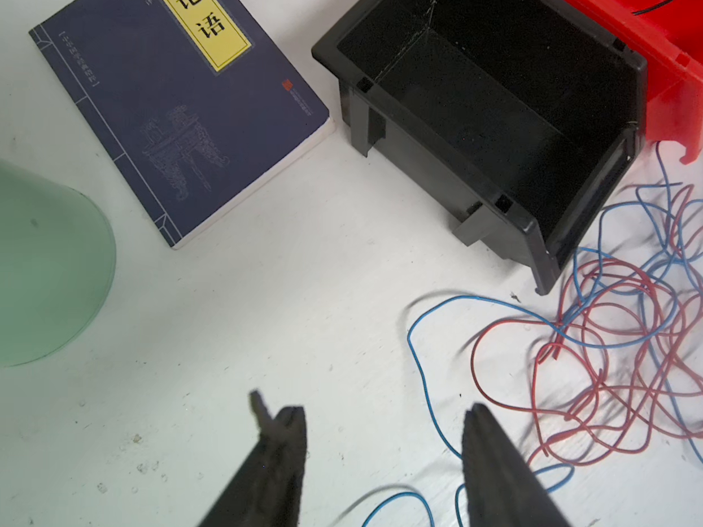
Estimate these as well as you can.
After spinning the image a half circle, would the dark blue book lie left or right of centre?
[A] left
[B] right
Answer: B
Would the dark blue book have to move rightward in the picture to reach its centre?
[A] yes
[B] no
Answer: A
